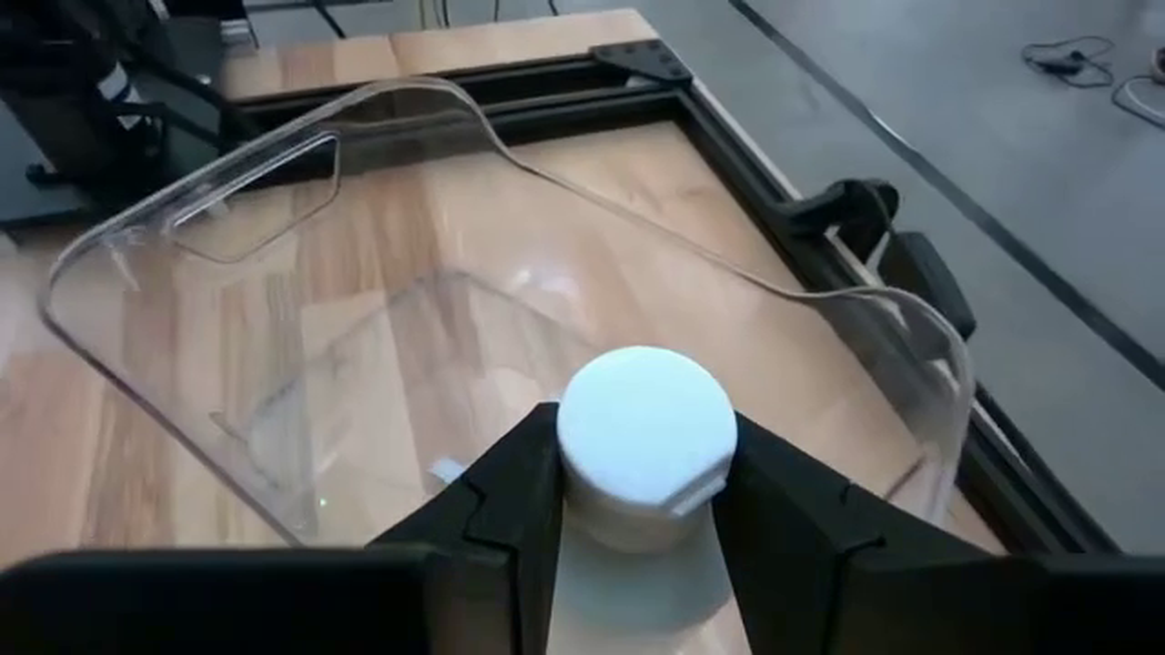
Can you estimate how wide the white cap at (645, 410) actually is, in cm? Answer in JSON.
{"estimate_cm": 2.6}

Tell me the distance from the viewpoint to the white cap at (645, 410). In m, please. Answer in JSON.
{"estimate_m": 0.092}

